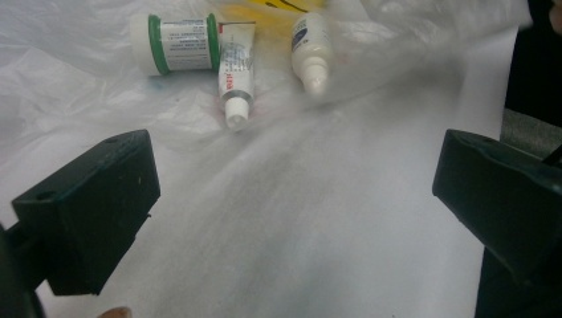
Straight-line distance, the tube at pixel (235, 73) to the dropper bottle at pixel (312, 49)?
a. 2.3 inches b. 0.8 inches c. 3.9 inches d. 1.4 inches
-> a.
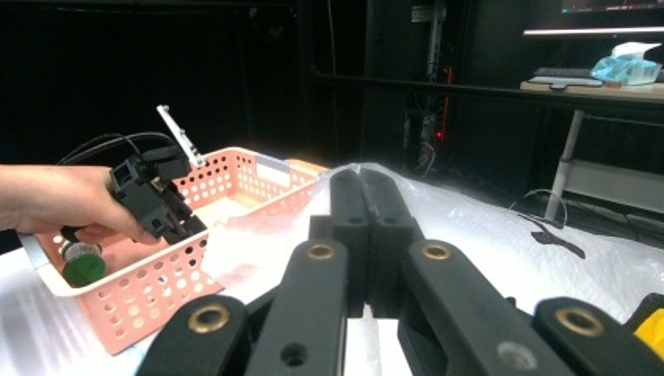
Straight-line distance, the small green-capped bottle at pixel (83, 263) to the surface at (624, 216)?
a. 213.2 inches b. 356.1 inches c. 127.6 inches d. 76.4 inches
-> d.
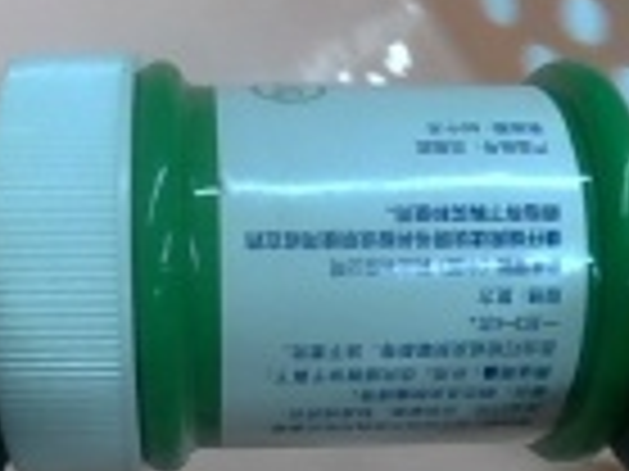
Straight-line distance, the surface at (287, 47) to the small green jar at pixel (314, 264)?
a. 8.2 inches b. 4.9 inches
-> b.
